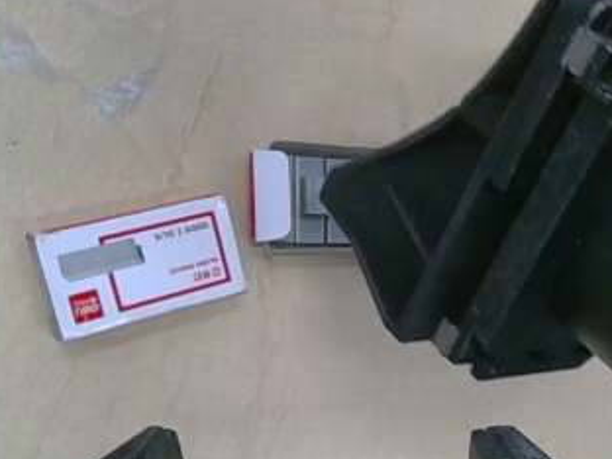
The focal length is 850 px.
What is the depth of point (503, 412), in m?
0.398
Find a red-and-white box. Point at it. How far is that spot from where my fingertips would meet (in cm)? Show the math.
Where the fingertips would meet: at (334, 445), depth: about 14.8 cm
Red-and-white box: at (132, 265), depth: about 29.2 cm
Forward = object depth - fingertip depth = 29.2 - 14.8 = 14.4 cm
Right of the fingertips: about -7.8 cm
Down from the fingertips: about -3.8 cm
Distance = sqrt(forward^2 + right^2 + down^2) = sqrt(14.4^2 + (-7.8)^2 + (-3.8)^2) = 16.8 cm
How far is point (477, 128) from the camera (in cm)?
22.4
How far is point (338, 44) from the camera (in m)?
0.351
